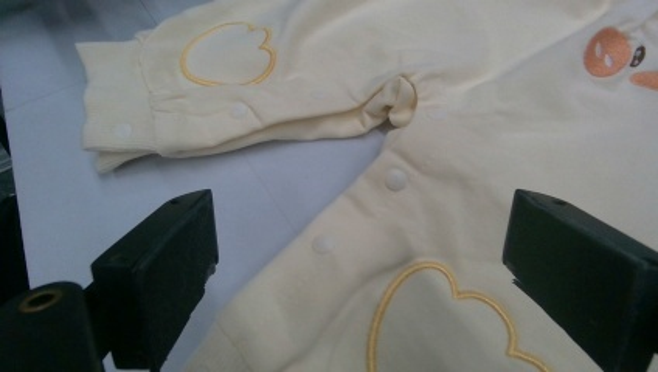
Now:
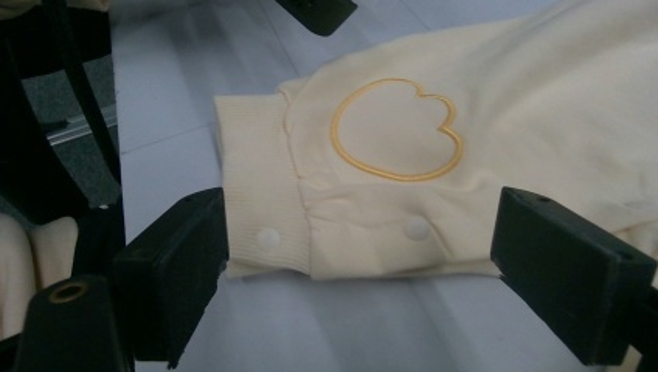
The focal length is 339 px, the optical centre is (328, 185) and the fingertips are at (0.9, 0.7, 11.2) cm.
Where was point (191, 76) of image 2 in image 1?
[64, 48]
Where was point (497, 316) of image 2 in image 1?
[304, 165]
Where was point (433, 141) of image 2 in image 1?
[255, 56]
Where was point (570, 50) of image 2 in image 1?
out of view
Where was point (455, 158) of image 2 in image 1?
[271, 65]
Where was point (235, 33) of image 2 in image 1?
[103, 11]
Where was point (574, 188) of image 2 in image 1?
[359, 73]
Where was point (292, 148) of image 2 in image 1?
[144, 74]
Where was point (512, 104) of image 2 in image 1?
[316, 25]
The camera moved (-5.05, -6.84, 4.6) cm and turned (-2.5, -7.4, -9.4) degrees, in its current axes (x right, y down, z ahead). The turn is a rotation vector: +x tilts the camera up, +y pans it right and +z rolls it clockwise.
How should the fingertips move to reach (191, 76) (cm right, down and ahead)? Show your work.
Match in image 1: (64, 48)
Lens distortion: small
With the camera's turn undone = (64, 48) rotated by (2.5, 7.4, 9.4) degrees = (148, 7)
Parallax in y = 7 - 76 = -69 px
Pixels from centre = 7 - 185 = -178 px
Depth = (focal length · move down - pixels from centre · move ahead) / parallax = (339 · (-6.84) - (-178) · 4.6) / (-69) = (-2318.76 - (-818.8)) / (-69) = -1499.96 / (-69) = 21.7 cm
Right of the camera = (x - centre x) · depth / focal length = (191 - 328) · 21.7 / 339 = -8.8 cm
Down from the camera = (y - centre y) · depth / focal length = (76 - 185) · 21.7 / 339 = -7.0 cm
Offset = (right, down, depth) - fingertips = (-8.8, -7.0, 21.7) - (0.9, 0.7, 11.2) = (-9.7, -7.7, 10.5) cm
Would closing now pinch that exact spot? no
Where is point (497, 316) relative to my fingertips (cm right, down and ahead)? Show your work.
Match in image 1: (304, 165)
Lens distortion: small
With the camera's turn undone = (304, 165) rotated by (2.5, 7.4, 9.4) degrees = (352, 150)
Parallax in y = 150 - 316 = -166 px
Pixels from centre = 150 - 185 = -35 px
Depth = (focal length · move down - pixels from centre · move ahead) / parallax = (339 · (-6.84) - (-35) · 4.6) / (-166) = (-2318.76 - (-161)) / (-166) = -2157.76 / (-166) = 13.0 cm
Right of the camera = (x - centre x) · depth / focal length = (497 - 328) · 13.0 / 339 = 6.5 cm
Down from the camera = (y - centre y) · depth / focal length = (316 - 185) · 13.0 / 339 = 5.0 cm
Offset = (right, down, depth) - fingertips = (6.5, 5.0, 13.0) - (0.9, 0.7, 11.2) = (5.6, 4.3, 1.8) cm
Would closing now pinch that exact spot? no
